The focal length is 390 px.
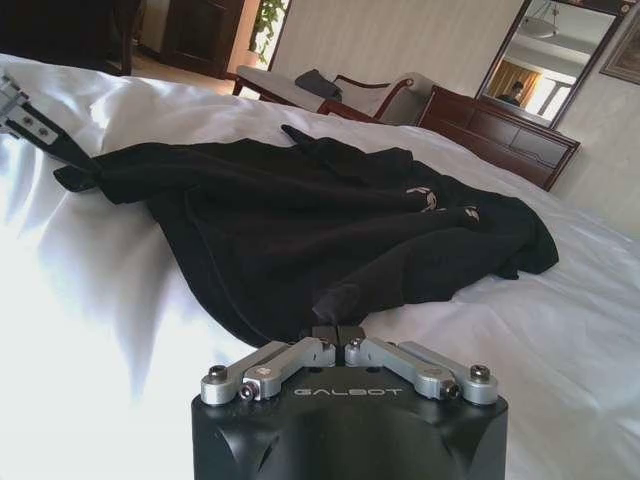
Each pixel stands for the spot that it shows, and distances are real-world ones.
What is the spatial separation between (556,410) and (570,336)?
0.12 m

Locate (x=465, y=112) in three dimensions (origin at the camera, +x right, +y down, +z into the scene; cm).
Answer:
(118.2, -102.7, 306.9)

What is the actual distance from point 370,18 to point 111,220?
4250 mm

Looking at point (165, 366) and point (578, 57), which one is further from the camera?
point (578, 57)

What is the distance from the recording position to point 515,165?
2.94 m

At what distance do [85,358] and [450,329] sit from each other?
26.5 centimetres

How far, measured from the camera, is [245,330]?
0.849ft

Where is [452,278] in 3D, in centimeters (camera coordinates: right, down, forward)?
(13.9, 3.6, 39.5)

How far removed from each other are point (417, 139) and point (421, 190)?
822 millimetres

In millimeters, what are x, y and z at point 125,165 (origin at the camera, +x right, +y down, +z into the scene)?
(-167, -68, 343)

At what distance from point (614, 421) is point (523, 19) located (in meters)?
3.70

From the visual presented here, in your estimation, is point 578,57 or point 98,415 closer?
point 98,415

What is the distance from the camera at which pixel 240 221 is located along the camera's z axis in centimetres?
36.0

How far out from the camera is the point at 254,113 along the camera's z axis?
0.75 metres

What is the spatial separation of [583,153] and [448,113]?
1103 millimetres

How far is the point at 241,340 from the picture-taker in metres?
0.26

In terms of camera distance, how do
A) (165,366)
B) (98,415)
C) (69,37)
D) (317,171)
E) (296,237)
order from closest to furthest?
(98,415) < (165,366) < (296,237) < (317,171) < (69,37)

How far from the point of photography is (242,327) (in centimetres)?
25.9

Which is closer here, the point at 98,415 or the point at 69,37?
the point at 98,415

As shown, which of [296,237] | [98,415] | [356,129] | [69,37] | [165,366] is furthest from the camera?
[69,37]

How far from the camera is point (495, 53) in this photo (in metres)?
3.29

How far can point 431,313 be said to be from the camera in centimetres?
34.3

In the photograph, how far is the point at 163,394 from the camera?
0.22 metres
